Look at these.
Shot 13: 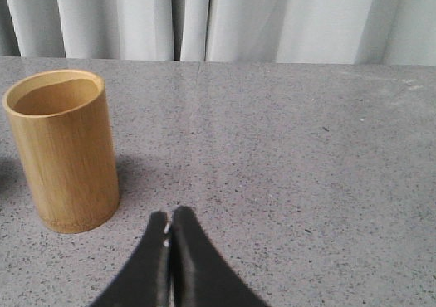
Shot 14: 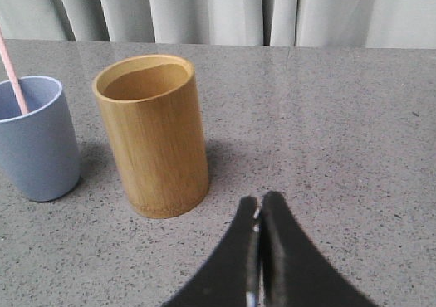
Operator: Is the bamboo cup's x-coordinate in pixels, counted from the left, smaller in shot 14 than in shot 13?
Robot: no
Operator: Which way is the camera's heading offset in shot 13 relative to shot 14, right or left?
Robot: right
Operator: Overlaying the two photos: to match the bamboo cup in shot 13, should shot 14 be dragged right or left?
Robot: left
